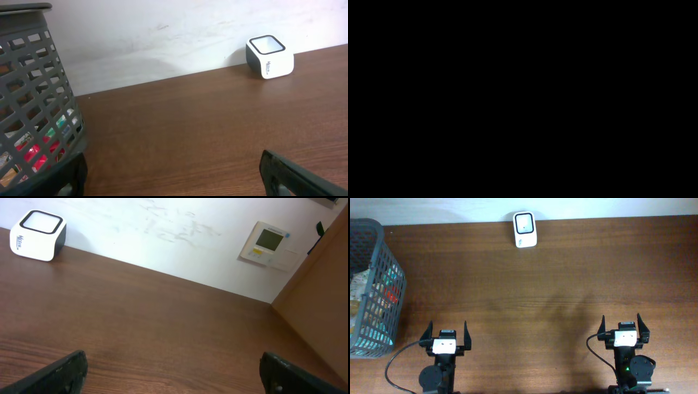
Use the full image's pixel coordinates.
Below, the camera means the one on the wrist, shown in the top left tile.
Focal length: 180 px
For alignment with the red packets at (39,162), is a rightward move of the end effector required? no
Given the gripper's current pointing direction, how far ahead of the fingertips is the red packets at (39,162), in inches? 5.1
